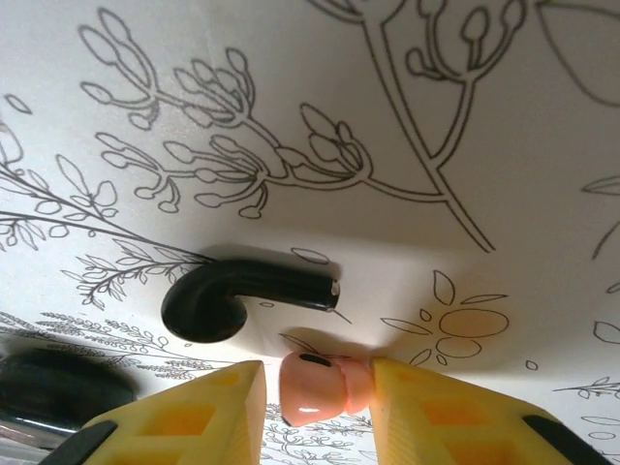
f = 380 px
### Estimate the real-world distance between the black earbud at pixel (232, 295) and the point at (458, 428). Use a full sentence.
distance from the black earbud at pixel (232, 295) to the point at (458, 428) is roughly 0.045 m

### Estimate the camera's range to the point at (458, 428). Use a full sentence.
The camera is separated from the point at (458, 428) by 0.060 m.

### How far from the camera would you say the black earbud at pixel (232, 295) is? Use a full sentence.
In camera coordinates, the black earbud at pixel (232, 295) has a depth of 0.072 m.

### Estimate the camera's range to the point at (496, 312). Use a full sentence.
From the lens, the point at (496, 312) is about 0.070 m away.

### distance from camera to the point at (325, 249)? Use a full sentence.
From where the picture was taken, the point at (325, 249) is about 0.064 m away.

